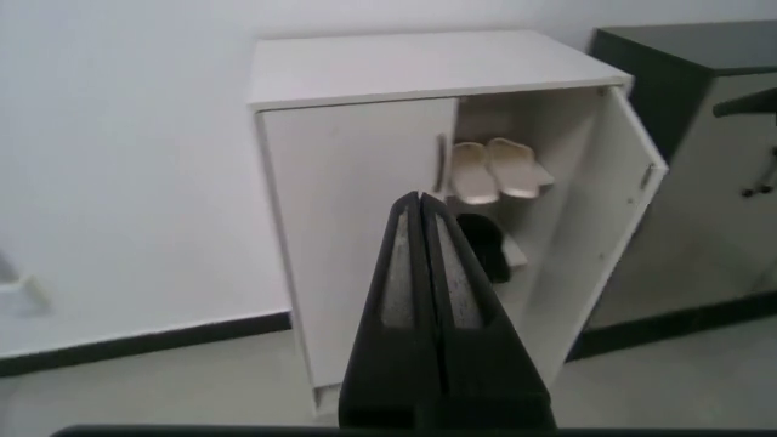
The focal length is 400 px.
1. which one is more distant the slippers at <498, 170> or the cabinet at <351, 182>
slippers
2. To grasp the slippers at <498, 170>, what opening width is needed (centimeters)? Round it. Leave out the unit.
8
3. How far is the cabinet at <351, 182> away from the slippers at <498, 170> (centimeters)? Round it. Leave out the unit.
27
